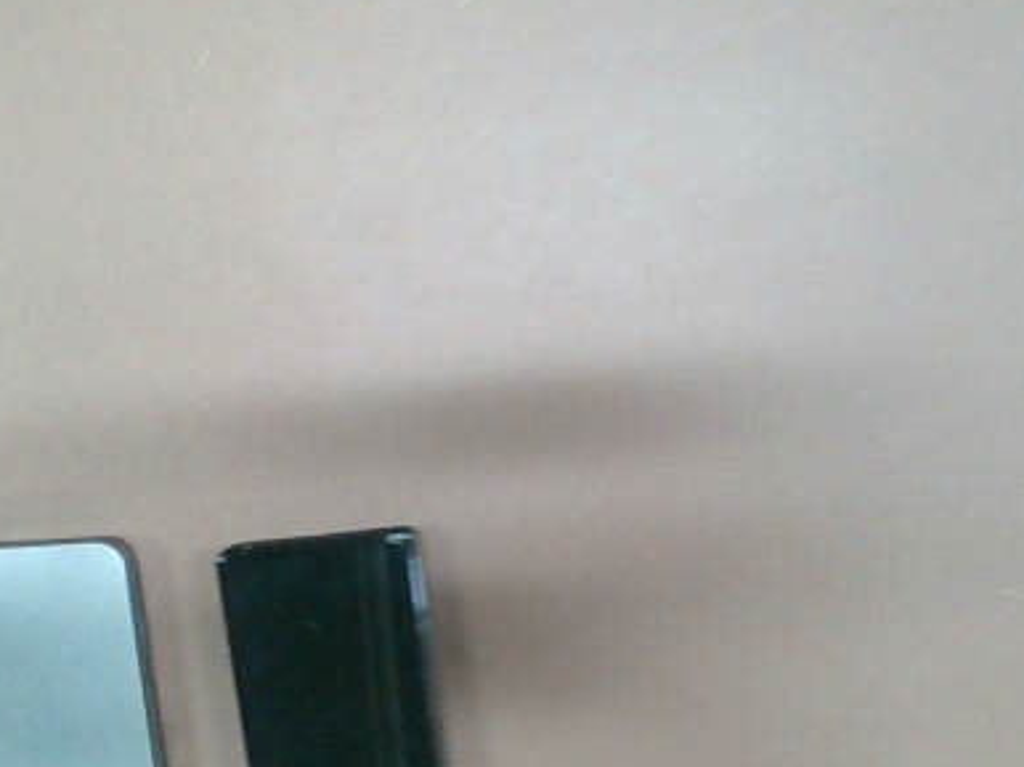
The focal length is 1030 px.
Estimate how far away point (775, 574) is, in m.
0.35
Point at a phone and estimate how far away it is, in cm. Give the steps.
Pixel: (343, 733)
Opposite edges: (249, 757), (438, 736)
Apparent size = √((438 - 249)² + (757 - 736)²) = 190 px
Actual size ≈ 7.0 cm
Depth = focal length · actual size / apparent size = 1030 · 7.0 / 190 = 37.9 cm
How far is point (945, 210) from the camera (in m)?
0.33
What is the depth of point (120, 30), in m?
0.34
